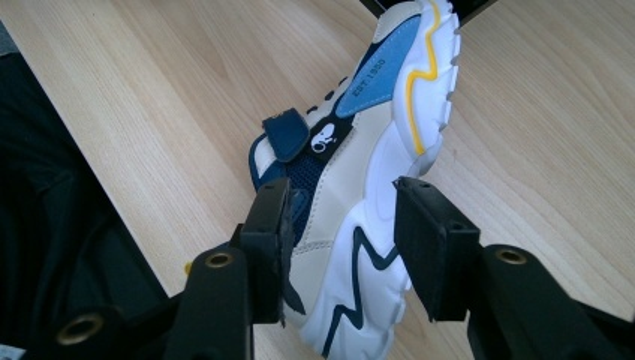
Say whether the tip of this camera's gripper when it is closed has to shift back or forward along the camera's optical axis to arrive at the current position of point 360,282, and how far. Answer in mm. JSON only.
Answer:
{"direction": "forward", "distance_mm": 31}

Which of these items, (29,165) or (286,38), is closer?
(286,38)

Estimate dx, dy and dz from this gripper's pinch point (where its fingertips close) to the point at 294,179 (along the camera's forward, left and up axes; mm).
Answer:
(47, 20, 7)

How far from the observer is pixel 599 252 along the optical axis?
220mm

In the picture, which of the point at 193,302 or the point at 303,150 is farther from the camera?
the point at 303,150

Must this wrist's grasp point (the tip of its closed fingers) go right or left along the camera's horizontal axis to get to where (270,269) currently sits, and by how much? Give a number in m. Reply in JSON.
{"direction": "left", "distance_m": 0.019}

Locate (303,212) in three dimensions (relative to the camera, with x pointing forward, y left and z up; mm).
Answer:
(155, 6, -15)

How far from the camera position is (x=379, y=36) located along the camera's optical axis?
0.180m

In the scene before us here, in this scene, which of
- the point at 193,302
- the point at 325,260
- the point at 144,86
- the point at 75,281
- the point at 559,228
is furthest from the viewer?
the point at 75,281

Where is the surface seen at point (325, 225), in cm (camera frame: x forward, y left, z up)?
(15.3, -0.4, -2.2)

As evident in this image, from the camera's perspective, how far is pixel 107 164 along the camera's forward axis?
0.789ft

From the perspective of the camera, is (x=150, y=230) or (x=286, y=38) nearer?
(x=150, y=230)

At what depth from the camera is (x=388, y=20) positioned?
7.32 inches

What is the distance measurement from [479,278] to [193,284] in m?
0.057

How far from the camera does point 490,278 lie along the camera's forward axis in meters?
0.062

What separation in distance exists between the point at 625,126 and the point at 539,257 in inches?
4.91

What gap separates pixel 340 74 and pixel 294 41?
4.9cm

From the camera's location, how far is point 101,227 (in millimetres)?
309

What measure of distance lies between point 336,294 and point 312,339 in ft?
0.087

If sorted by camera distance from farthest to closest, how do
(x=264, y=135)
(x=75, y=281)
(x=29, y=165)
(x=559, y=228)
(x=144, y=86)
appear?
1. (x=29, y=165)
2. (x=75, y=281)
3. (x=144, y=86)
4. (x=559, y=228)
5. (x=264, y=135)

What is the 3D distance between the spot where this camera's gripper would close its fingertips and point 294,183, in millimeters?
50

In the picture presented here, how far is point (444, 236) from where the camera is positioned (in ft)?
0.228

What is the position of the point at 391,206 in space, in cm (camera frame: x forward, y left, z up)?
(15.1, -3.5, -1.2)

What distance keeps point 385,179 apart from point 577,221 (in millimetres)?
169

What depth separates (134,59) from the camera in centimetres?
26.4

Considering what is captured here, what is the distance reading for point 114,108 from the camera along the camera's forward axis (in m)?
0.252
